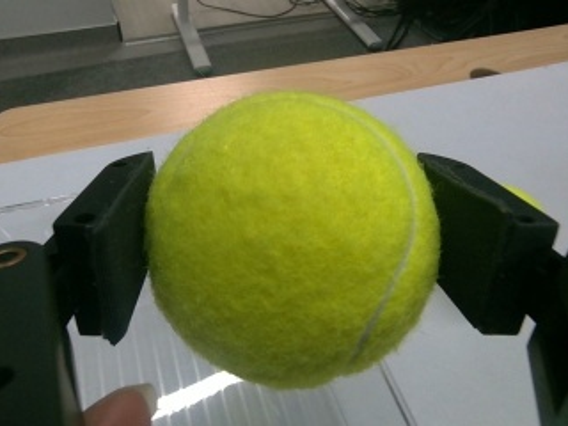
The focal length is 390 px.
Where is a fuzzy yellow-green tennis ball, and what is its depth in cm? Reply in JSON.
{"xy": [293, 226], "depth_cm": 7.7}
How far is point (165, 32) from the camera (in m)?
1.713
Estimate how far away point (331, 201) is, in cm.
7.8
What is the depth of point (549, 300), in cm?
7.4
